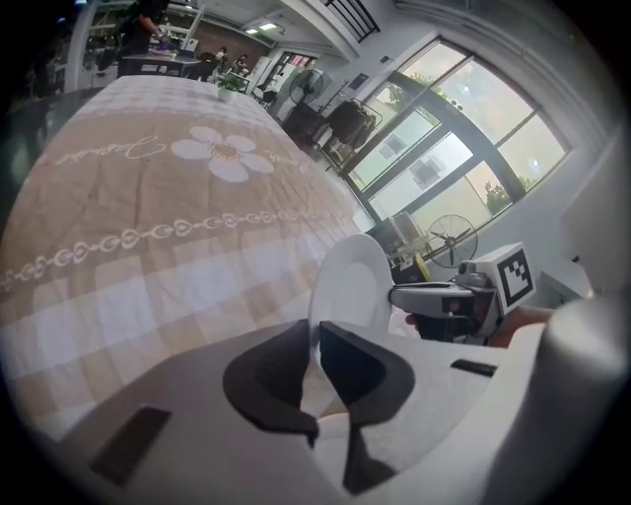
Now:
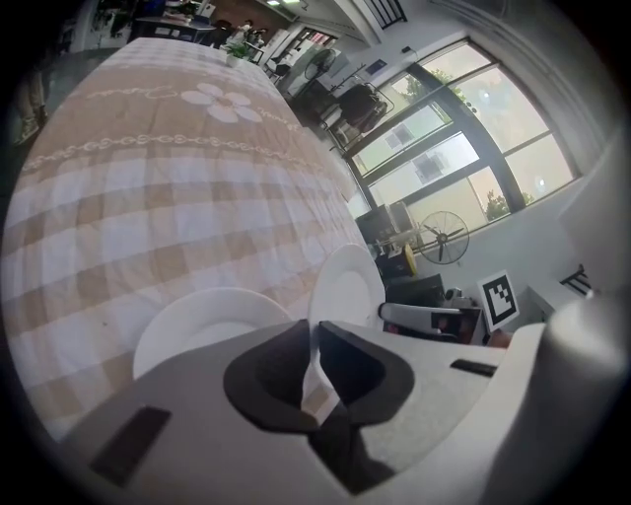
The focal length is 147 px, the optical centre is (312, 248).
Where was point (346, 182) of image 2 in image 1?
[347, 200]
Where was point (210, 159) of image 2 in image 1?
[232, 253]
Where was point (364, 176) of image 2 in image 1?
[363, 190]
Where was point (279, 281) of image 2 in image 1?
hidden
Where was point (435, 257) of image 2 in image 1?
[446, 262]
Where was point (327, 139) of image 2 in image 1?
[322, 159]
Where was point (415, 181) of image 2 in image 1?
[414, 189]
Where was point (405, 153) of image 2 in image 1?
[400, 162]
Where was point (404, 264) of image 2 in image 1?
[417, 275]
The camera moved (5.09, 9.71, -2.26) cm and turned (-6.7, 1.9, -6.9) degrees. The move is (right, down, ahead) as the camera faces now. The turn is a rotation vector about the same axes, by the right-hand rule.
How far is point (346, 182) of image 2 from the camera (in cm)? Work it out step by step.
In image 1: (347, 200)
Lens distortion: small
Corrected for the turn = (347, 200) rotated by (6.7, -1.9, 6.9) degrees = (350, 185)
Parallax in x = 350 − 346 = 4 px, too small to triangulate
Estimated depth ≈ 259.7 cm
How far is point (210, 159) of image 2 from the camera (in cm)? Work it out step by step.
In image 1: (232, 253)
Lens distortion: too large to triangulate
Estimated depth ≈ 15.6 cm
